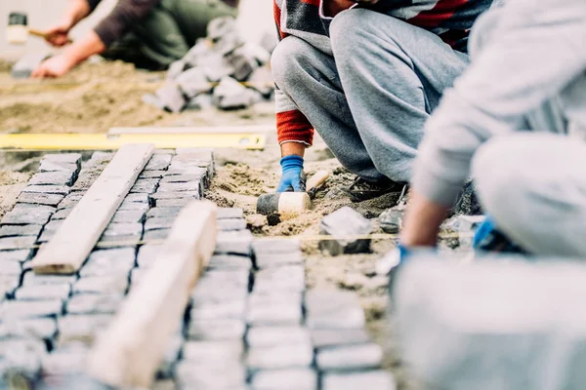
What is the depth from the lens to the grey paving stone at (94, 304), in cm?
277.7
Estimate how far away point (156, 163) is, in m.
3.51
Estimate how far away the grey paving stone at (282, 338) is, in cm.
266.4
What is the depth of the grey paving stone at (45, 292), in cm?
282.6
